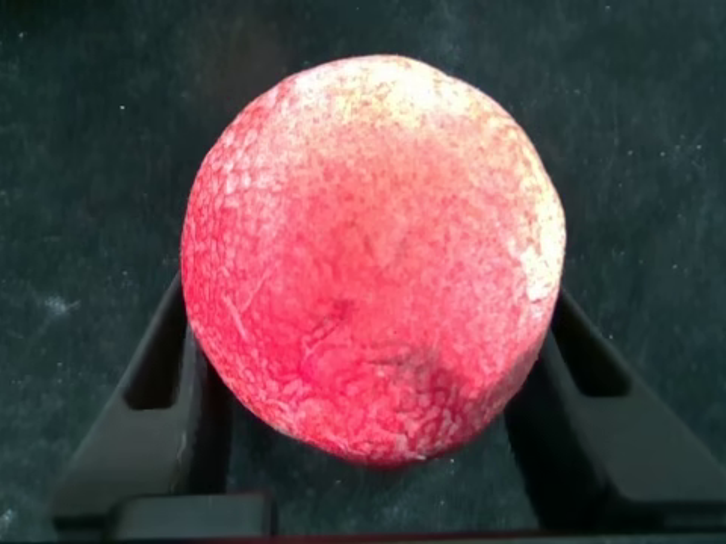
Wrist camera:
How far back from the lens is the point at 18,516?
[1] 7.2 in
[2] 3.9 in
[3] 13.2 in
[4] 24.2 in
2
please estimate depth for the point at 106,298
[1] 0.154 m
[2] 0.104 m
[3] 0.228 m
2
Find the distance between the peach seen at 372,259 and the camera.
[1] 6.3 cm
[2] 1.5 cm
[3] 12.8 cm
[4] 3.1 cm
1
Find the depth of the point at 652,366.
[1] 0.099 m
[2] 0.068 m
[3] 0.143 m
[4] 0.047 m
3
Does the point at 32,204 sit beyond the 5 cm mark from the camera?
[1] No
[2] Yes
2
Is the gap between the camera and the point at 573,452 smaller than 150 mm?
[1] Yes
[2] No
1
